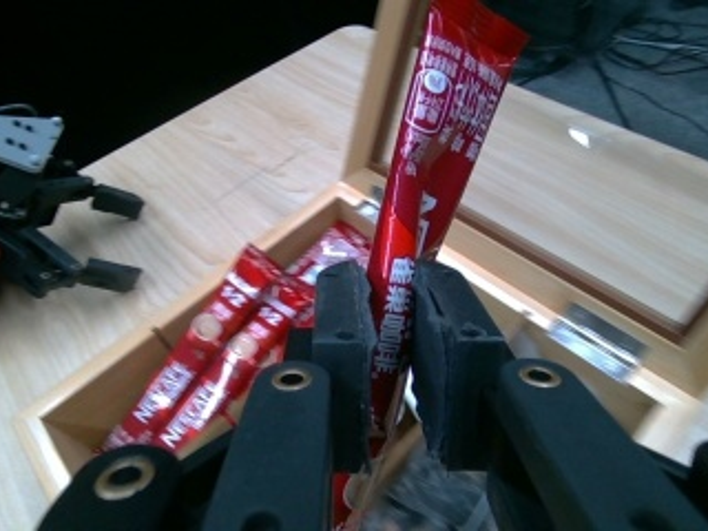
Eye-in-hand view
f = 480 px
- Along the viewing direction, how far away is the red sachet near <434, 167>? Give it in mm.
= 94
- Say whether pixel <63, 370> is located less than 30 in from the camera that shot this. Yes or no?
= yes
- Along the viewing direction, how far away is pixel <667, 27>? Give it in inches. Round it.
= 68
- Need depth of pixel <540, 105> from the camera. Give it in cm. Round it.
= 47
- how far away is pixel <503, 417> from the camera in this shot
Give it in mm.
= 67
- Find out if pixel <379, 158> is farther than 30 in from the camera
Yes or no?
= no
